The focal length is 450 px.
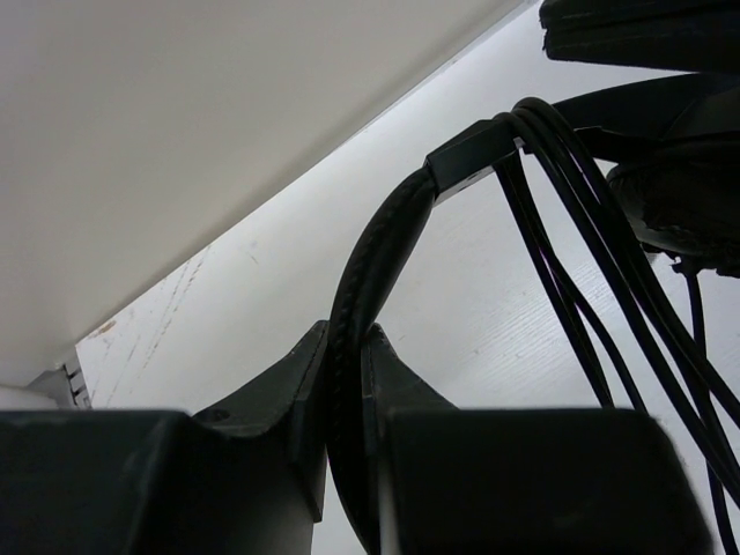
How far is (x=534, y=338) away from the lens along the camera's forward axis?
46.6cm

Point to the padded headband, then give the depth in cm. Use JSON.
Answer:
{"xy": [376, 248], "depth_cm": 11.9}

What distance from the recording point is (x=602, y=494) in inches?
1.29

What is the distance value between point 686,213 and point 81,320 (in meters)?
0.701

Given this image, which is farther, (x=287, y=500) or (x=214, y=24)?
(x=214, y=24)

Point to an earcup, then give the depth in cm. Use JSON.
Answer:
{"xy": [682, 197], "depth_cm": 12.5}

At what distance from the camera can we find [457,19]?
1.926 feet

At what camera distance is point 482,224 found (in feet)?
1.714

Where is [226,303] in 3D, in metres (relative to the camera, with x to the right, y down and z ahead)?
(-0.192, 0.025, 0.591)

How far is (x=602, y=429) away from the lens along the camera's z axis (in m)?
0.035

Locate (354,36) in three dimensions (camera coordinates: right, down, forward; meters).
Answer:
(-0.021, -0.288, 0.522)

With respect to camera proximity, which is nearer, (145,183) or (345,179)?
(145,183)

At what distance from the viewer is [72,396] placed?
2.117 ft

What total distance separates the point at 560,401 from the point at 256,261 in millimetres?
400

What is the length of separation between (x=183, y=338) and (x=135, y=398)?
98mm

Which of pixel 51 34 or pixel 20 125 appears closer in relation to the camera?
pixel 51 34

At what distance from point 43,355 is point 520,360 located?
638 millimetres

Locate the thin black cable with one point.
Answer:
[579, 220]

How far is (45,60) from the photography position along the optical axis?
0.377 m

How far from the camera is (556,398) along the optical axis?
1.448ft
